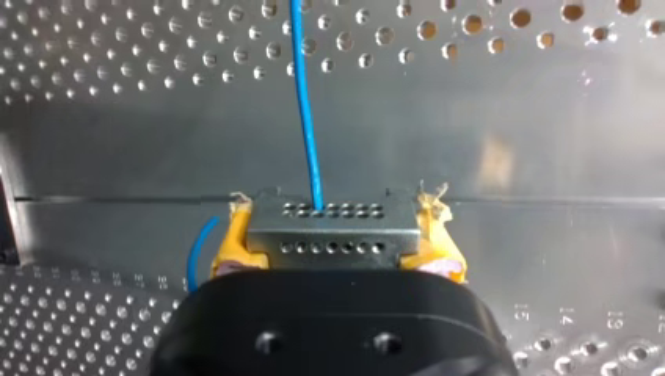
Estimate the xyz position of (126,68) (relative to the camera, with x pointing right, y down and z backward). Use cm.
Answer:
(-12.4, -7.6, -28.6)

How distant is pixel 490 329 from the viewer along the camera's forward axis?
0.259 feet

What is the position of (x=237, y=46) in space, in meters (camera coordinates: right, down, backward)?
(-0.050, -0.079, -0.254)

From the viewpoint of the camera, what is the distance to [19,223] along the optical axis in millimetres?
351

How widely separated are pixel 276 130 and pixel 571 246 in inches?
6.18

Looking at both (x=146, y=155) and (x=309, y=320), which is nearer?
(x=309, y=320)

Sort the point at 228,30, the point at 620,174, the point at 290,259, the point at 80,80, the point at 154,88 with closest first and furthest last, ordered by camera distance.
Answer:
the point at 290,259
the point at 620,174
the point at 228,30
the point at 154,88
the point at 80,80

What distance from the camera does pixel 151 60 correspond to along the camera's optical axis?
0.907 feet

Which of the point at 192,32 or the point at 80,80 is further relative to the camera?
the point at 80,80

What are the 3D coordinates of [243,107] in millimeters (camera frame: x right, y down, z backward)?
(-48, -48, -261)

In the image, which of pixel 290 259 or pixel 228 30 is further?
pixel 228 30

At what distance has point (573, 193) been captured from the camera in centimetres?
21.0

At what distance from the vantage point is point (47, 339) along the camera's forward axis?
0.368 metres

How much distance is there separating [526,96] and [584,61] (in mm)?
26

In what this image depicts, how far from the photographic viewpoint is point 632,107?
7.66 inches

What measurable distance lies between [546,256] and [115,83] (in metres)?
0.262

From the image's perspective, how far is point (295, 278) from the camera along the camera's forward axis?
3.38 inches

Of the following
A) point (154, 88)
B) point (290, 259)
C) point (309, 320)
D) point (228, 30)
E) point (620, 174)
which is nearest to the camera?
point (309, 320)

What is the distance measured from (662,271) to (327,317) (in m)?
0.192

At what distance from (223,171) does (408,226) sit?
179 mm

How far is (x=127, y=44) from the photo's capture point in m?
0.280

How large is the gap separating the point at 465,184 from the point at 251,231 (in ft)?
0.450

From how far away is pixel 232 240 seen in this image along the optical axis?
12.4cm
